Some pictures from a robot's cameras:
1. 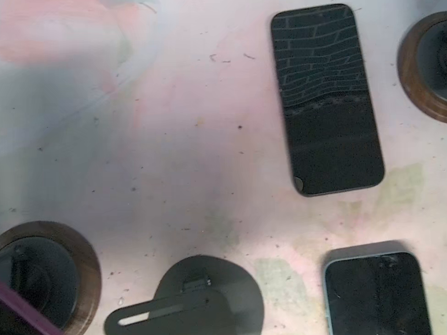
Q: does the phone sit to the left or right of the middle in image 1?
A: right
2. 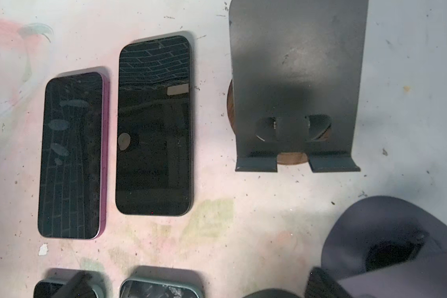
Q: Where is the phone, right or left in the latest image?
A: left
